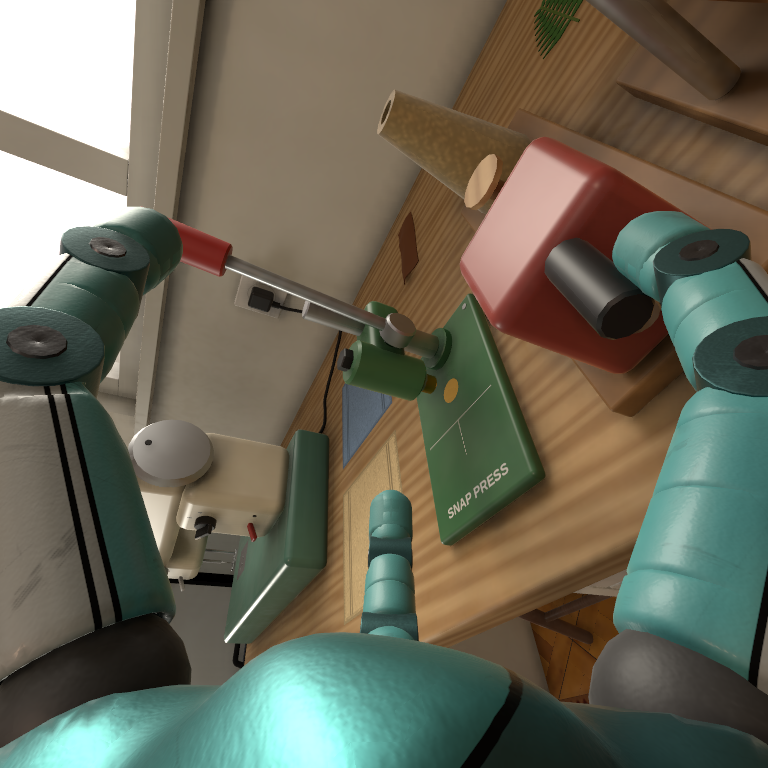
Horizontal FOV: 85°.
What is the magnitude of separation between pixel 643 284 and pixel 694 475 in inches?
2.48

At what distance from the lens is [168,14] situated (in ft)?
1.71

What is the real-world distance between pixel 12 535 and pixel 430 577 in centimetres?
33.2

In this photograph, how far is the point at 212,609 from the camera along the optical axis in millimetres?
1689

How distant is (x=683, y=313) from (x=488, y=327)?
0.27 metres

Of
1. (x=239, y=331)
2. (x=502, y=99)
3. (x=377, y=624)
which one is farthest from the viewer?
(x=239, y=331)

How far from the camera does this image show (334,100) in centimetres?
55.7

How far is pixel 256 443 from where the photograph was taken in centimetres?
63.9

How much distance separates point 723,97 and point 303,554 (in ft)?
1.86

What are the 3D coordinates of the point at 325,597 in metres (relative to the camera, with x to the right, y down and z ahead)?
(-0.076, 0.276, 0.538)

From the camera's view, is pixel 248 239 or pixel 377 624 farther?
pixel 248 239

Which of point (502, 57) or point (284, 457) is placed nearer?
point (502, 57)

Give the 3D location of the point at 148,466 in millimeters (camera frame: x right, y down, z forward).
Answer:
(-294, 103, 520)

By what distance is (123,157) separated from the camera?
0.64 m

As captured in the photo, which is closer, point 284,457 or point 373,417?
point 373,417

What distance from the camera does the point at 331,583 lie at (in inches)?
20.93

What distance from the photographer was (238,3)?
481mm

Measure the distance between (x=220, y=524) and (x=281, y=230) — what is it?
46.6 cm

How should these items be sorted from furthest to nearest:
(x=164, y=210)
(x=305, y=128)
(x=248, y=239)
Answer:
(x=248, y=239) > (x=164, y=210) > (x=305, y=128)

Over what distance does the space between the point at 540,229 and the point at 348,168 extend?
0.54 metres

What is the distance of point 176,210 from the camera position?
0.64 meters

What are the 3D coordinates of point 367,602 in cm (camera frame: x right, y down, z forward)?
(-0.6, 7.6, 14.5)

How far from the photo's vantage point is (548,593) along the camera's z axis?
0.24 metres
